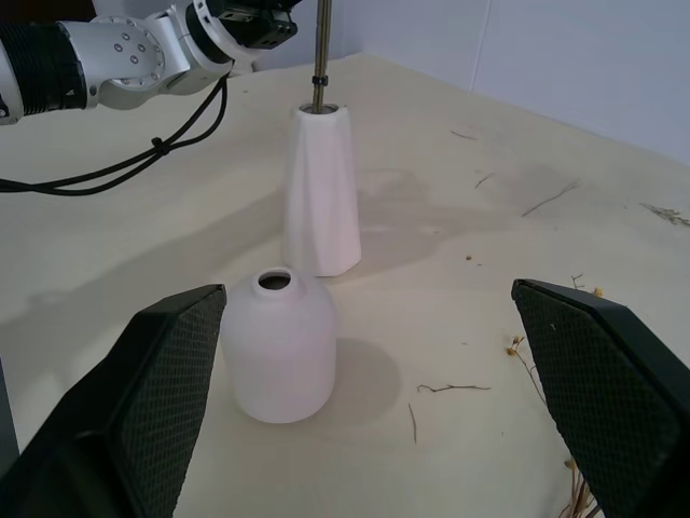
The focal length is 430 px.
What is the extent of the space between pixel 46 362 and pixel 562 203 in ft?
1.772

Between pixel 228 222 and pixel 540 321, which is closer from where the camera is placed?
pixel 540 321

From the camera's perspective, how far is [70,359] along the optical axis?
0.314m

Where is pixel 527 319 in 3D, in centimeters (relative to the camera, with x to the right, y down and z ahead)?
(4.3, 1.4, 9.6)

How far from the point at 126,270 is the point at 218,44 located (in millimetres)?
215

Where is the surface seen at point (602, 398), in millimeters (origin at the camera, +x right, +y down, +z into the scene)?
(43, 23, 69)

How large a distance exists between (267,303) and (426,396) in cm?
13.7

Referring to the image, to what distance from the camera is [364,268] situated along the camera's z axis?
0.406m

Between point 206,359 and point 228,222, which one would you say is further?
point 228,222

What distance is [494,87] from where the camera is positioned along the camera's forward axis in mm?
778

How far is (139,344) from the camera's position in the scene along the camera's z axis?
68 mm

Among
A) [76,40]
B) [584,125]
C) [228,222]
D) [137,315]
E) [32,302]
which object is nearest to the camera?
[137,315]

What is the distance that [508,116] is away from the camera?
729 mm

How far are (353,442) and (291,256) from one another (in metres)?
0.171

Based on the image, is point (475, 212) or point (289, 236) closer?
point (289, 236)

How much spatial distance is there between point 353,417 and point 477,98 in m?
0.699

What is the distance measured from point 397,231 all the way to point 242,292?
245mm

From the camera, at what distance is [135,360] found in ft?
0.211

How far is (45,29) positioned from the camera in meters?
0.264

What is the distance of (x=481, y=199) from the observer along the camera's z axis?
1.673 feet

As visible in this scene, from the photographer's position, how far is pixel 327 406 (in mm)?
287

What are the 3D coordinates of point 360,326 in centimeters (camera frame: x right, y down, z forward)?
(1.7, 5.5, 34.6)

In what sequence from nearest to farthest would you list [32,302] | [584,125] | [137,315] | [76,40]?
[137,315], [76,40], [32,302], [584,125]
